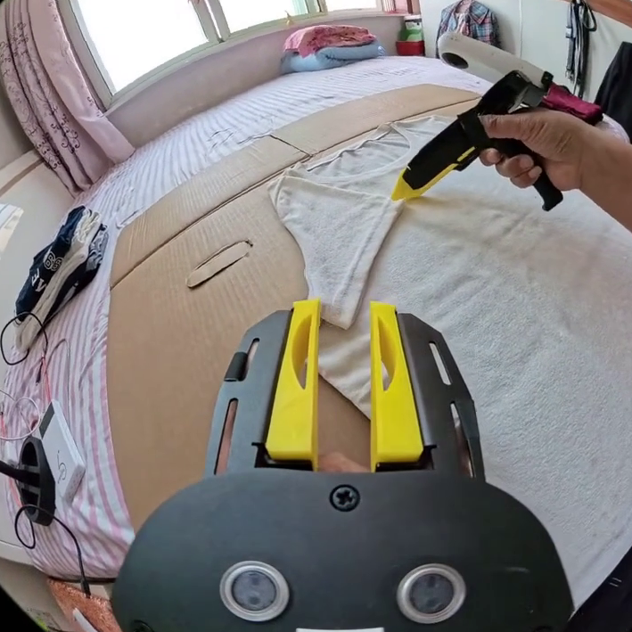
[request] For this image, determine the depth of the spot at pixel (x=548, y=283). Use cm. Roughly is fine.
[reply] 23
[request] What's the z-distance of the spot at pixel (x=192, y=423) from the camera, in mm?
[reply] 275
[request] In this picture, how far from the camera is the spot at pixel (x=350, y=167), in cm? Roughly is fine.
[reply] 45
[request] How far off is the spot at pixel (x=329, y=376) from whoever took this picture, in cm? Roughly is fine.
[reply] 25
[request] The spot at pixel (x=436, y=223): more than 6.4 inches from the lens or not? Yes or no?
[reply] Yes.
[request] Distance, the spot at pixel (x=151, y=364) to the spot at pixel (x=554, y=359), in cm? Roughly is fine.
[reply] 53
